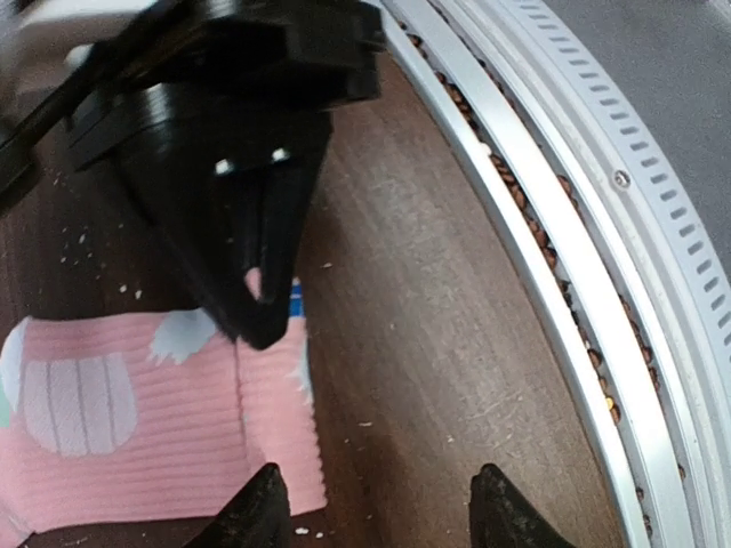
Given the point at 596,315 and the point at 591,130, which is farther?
the point at 591,130

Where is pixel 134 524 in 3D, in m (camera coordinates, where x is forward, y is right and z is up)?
(0.123, -0.105, -0.104)

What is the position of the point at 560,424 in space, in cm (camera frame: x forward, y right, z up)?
(14.3, 7.8, -5.9)

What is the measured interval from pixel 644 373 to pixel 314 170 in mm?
169

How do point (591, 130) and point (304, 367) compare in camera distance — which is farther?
point (591, 130)

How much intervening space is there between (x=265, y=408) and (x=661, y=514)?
0.640ft

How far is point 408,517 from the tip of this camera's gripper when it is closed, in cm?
5.5

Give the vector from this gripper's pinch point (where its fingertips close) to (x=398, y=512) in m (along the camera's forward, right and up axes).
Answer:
(0.039, 0.008, -0.035)

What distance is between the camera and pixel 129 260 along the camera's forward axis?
0.152 meters

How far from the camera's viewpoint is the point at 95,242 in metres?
0.153

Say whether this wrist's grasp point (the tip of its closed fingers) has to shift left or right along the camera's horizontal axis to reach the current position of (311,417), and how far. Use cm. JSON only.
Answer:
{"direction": "left", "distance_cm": 2.5}

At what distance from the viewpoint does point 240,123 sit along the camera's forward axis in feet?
0.284

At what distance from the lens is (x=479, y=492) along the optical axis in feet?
0.291

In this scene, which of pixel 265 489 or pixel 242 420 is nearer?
pixel 265 489

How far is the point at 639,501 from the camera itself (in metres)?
0.135

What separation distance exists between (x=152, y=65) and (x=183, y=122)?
0.015 metres

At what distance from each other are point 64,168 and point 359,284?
183mm

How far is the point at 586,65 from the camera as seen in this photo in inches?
7.55

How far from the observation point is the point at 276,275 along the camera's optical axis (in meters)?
0.124

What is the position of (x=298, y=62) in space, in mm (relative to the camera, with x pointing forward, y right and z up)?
(69, -16, 46)

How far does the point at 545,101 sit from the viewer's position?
0.182m

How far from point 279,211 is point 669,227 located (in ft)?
0.642

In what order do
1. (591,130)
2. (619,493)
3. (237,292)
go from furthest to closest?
1. (591,130)
2. (619,493)
3. (237,292)

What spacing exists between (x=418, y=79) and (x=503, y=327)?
5.25 inches

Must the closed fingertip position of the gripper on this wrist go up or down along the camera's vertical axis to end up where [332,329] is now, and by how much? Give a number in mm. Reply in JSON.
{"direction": "up", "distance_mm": 36}

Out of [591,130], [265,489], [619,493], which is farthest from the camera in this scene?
[591,130]

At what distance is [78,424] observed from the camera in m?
0.126
